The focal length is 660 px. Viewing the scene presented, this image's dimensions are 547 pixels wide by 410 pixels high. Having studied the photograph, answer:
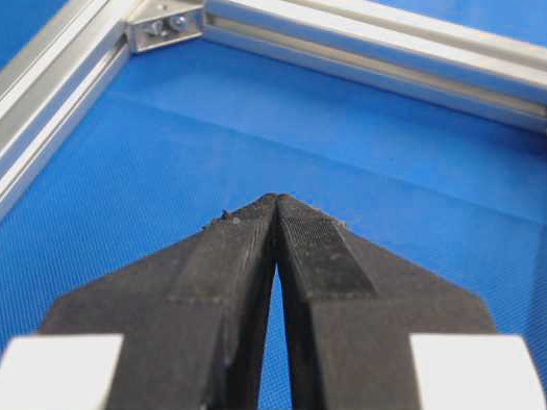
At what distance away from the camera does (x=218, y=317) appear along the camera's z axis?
0.237 ft

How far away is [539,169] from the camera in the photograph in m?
0.309

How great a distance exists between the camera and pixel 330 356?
67 millimetres

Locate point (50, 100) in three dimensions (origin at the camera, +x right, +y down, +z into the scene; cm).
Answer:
(-10.0, -4.7, 29.4)

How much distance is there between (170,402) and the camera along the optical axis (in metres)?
0.061

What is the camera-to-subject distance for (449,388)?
6.3 cm

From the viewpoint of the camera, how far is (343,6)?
0.336m

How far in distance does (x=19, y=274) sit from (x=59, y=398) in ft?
0.701

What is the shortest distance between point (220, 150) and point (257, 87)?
0.048 m

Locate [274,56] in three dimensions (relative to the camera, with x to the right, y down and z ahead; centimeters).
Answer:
(0.1, -7.8, 34.7)

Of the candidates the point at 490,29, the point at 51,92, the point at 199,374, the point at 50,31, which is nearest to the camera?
the point at 199,374

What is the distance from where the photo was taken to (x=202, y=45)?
1.163 ft

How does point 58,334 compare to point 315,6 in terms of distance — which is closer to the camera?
point 58,334

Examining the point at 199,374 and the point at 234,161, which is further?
the point at 234,161

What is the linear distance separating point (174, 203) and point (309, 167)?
64 millimetres

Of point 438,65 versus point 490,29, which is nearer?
point 438,65

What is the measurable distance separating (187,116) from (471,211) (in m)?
0.139

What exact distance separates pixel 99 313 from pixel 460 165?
0.847 feet

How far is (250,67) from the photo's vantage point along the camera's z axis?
1.130ft

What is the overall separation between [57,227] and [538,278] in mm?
198

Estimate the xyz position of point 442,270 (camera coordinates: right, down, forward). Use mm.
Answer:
(69, 26, 271)

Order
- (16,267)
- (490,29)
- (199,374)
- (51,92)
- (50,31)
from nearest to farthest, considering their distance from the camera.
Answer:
1. (199,374)
2. (16,267)
3. (51,92)
4. (50,31)
5. (490,29)

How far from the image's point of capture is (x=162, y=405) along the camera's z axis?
61 mm
